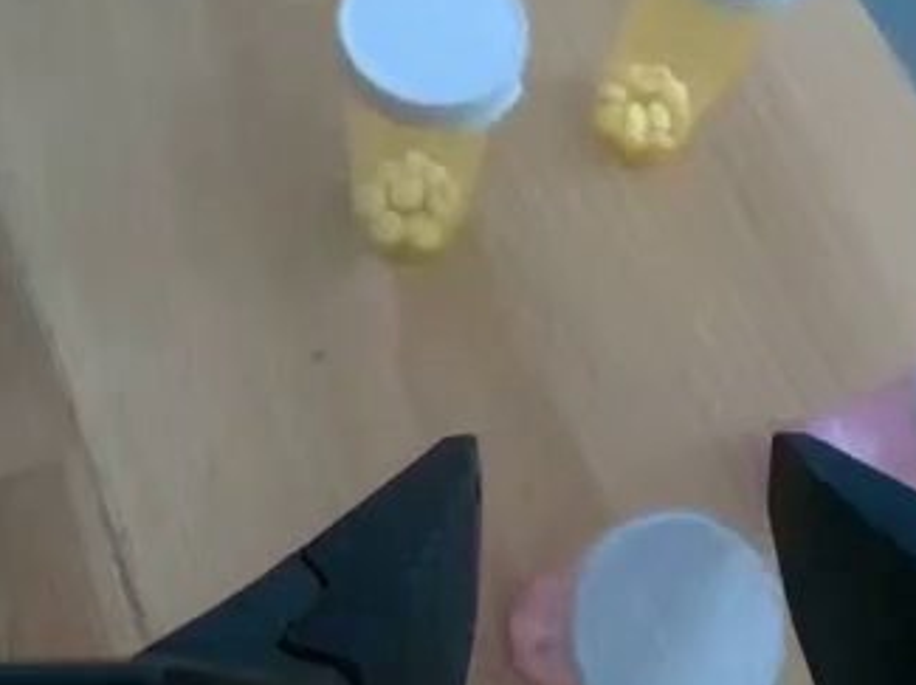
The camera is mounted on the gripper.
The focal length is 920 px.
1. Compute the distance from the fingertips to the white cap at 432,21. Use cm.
6.7 cm
